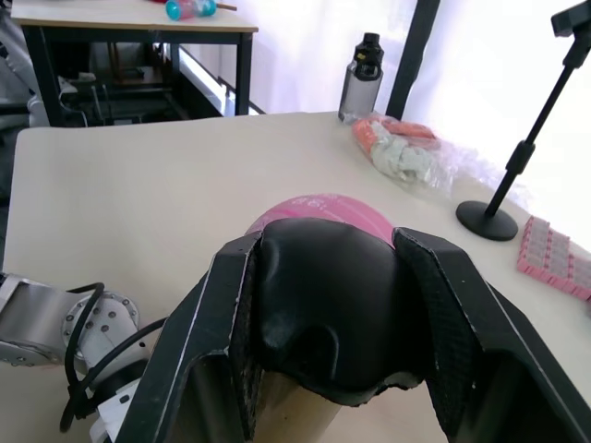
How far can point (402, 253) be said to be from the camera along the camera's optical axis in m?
0.09

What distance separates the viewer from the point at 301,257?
7.6 centimetres

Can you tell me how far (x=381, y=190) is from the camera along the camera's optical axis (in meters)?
0.66

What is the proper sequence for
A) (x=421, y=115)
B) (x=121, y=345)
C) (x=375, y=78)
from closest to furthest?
(x=121, y=345) → (x=375, y=78) → (x=421, y=115)

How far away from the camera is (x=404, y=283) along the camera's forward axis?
0.08 m

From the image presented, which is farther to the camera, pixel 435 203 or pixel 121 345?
pixel 435 203

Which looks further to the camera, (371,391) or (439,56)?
(439,56)

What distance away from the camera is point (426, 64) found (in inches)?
38.08

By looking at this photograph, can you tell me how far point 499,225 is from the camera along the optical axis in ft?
1.98

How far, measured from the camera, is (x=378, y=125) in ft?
2.45

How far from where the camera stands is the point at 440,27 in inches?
35.86

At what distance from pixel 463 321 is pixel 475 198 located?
2.282 feet

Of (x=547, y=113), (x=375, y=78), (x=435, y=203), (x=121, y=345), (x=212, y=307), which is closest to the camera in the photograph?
(x=212, y=307)

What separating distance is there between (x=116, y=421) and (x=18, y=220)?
0.38 metres

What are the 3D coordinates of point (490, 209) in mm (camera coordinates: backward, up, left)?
(-604, 12, -325)

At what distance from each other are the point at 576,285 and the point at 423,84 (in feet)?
2.18

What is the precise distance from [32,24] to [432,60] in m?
1.19

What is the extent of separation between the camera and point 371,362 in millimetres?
66

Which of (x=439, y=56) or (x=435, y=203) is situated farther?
(x=439, y=56)

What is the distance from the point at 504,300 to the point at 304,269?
0.122 feet

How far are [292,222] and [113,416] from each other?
23.0cm

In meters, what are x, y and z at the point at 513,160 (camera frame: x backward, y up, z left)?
(-0.558, 0.089, -0.337)

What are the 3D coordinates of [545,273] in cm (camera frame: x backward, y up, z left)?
(-52.0, -8.2, -36.1)
